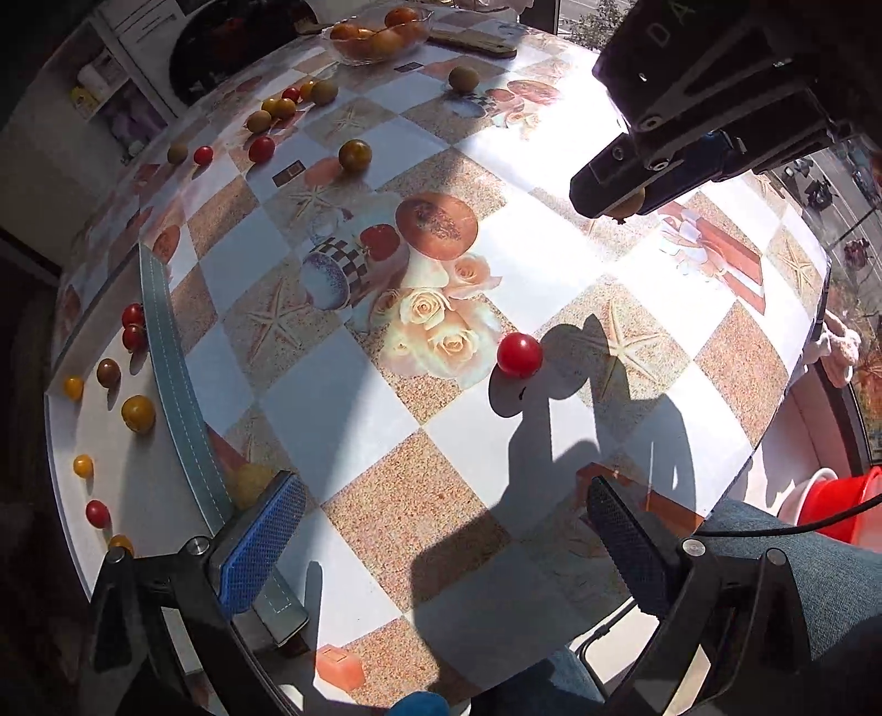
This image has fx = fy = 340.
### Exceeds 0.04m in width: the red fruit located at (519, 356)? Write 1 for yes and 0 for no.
0

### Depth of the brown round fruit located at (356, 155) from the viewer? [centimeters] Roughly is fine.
About 18cm.

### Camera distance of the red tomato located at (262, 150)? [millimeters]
About 202mm.

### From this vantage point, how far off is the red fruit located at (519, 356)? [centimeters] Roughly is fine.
About 14cm.

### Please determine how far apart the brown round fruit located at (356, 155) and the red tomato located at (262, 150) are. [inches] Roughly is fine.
About 4in.

